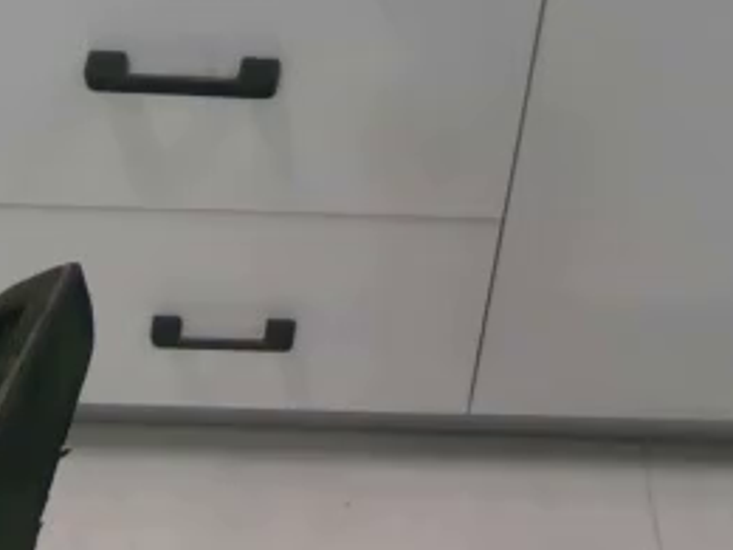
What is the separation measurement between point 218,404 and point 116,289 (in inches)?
5.64

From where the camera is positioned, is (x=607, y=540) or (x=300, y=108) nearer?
(x=300, y=108)

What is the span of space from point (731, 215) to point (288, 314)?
0.992ft

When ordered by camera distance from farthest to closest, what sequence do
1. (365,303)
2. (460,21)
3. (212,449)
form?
(212,449)
(365,303)
(460,21)

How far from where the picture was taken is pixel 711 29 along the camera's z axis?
0.491 meters

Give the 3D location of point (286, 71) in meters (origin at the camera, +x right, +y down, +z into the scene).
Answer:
(-0.045, -0.111, 0.518)

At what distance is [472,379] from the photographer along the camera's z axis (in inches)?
28.00

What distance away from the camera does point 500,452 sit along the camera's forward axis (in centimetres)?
85.0

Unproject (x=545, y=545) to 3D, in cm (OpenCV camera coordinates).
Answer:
(15.4, 23.5, 79.2)

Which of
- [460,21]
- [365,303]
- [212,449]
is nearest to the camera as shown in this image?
[460,21]

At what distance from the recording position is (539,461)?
2.779 feet

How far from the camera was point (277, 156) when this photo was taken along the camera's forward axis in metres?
0.560

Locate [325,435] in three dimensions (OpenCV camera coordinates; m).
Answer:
(-0.040, 0.150, 0.855)

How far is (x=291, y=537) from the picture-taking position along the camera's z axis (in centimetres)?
78.7

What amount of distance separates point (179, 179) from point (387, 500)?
37.7 centimetres

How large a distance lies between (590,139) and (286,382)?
0.307 m

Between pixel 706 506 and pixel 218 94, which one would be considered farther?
pixel 706 506

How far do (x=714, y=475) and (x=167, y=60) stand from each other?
618 millimetres

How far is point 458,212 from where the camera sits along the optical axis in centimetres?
58.9

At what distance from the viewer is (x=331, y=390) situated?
0.727 m

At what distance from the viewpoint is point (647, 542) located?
0.797 metres

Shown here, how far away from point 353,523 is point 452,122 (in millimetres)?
404
